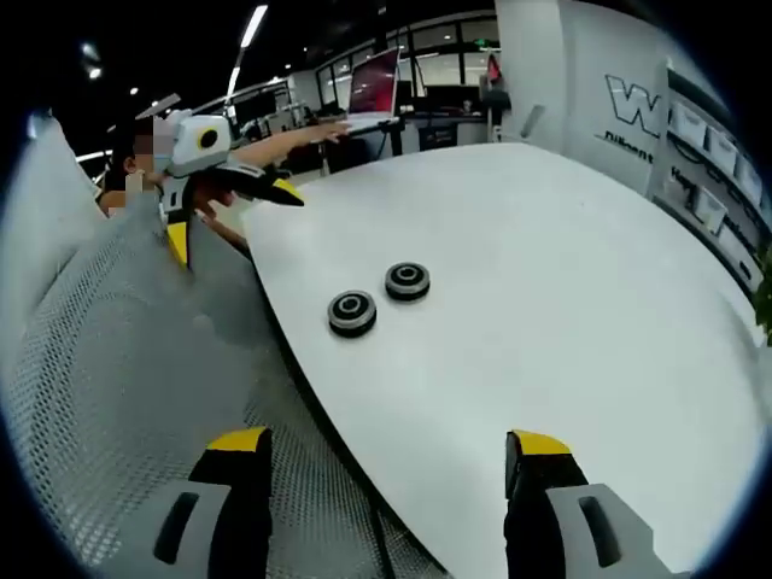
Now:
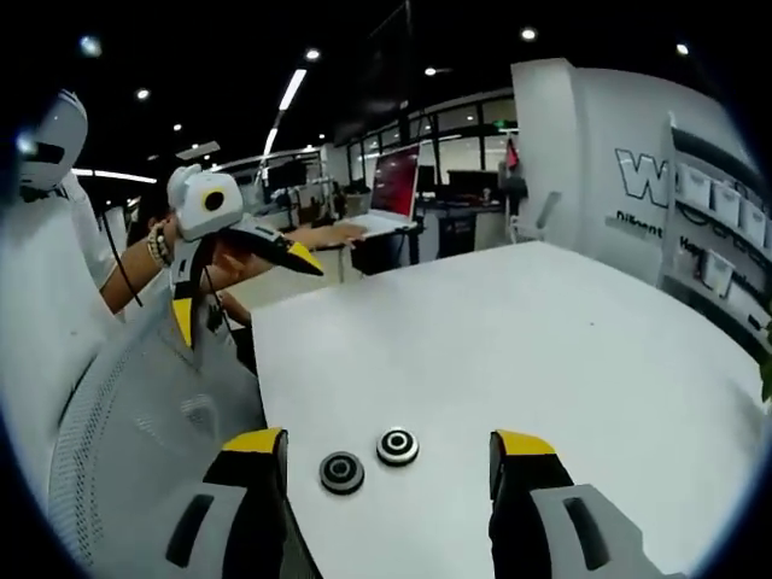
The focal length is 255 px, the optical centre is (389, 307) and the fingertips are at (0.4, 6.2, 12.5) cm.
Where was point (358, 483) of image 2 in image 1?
[370, 320]
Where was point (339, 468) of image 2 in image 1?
[349, 304]
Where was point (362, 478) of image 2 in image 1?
[374, 313]
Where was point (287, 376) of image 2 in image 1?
[285, 249]
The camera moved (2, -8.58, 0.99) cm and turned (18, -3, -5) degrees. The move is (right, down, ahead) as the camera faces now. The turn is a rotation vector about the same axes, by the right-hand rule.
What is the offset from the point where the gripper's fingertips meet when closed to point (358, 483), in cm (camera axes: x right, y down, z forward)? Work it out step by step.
In image 1: (370, 320)
Lens distortion: too large to triangulate
Depth ≈ 19.3 cm
Right of the camera ≈ -2.8 cm
Down from the camera ≈ 16.3 cm
Offset = (right, down, depth) - fingertips = (-2.8, 16.3, 19.3) - (0.4, 6.2, 12.5) = (-3.2, 10.1, 6.8) cm
Between the fingers? no
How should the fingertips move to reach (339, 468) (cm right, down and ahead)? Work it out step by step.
In image 1: (349, 304)
Lens distortion: too large to triangulate
Depth ≈ 20.1 cm
Right of the camera ≈ -4.6 cm
Down from the camera ≈ 15.1 cm
Offset = (right, down, depth) - fingertips = (-4.6, 15.1, 20.1) - (0.4, 6.2, 12.5) = (-5.0, 8.9, 7.6) cm
Between the fingers? no
